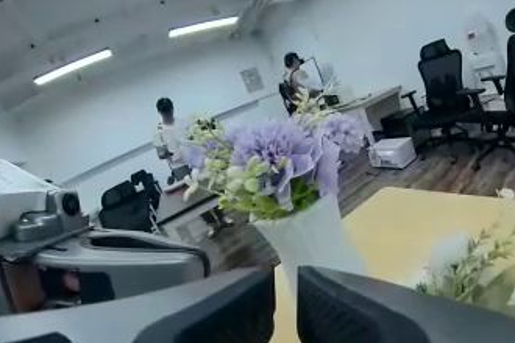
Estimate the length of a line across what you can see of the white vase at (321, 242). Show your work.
Physical span ≈ 6.8 cm
Opposite edges: (280, 258), (346, 234)
Span in the image = √((346 - 280)² + (258 - 234)²) = 70 px
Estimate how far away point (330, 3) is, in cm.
387.6
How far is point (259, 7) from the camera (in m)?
4.369
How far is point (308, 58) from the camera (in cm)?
494.8
